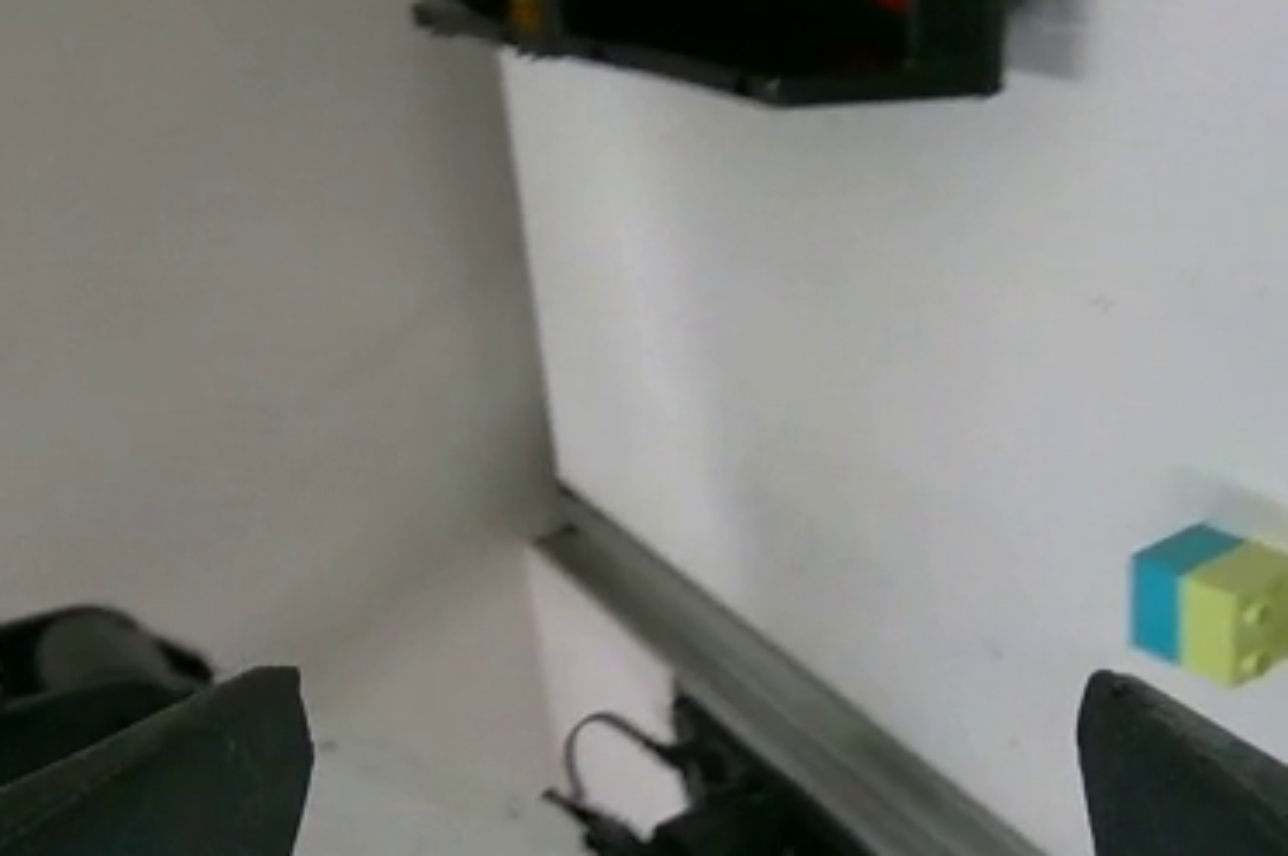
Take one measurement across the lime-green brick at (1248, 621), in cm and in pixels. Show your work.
Actual size ≈ 4.0 cm
Edge pixels: (1248, 543), (1248, 678)
Apparent size = 678 − 543 = 135 px
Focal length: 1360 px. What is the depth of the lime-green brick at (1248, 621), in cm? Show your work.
Distance = focal length × actual size ÷ apparent size = 1360 × 4.0 ÷ 135 = 40.3 cm
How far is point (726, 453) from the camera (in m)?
0.666
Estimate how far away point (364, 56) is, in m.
0.747
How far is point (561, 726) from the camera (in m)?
0.999
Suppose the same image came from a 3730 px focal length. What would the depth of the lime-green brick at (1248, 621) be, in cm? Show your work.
Distance = focal length × actual size ÷ apparent size = 3730 × 4.0 ÷ 135 = 110.5 cm
